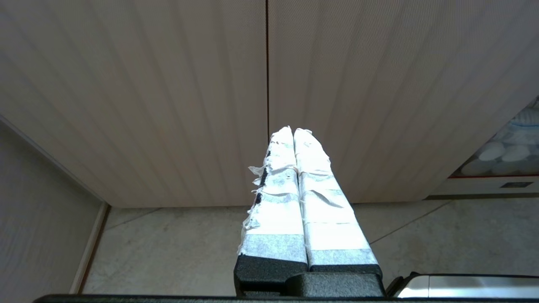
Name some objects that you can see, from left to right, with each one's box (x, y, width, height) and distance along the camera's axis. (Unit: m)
beige cabinet: [0, 0, 539, 207]; 0.414 m
clear plastic bag: [453, 108, 86, 68]; 0.674 m

